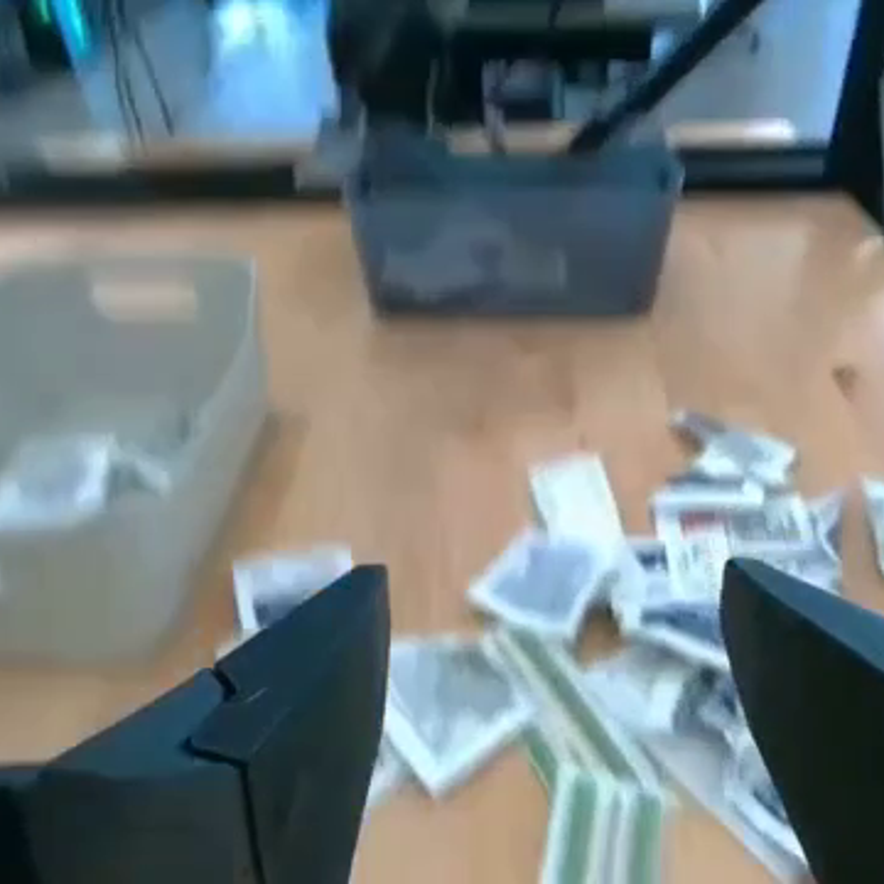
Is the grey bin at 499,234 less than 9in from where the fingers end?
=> No
